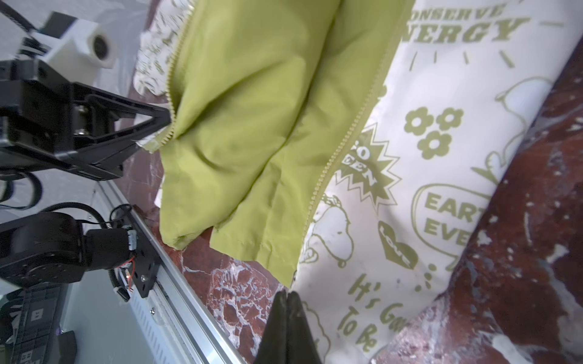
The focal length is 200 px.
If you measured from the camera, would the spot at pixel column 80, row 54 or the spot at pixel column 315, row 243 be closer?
the spot at pixel column 315, row 243
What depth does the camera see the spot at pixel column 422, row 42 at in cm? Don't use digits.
thirteen centimetres
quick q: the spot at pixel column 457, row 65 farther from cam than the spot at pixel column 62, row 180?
no
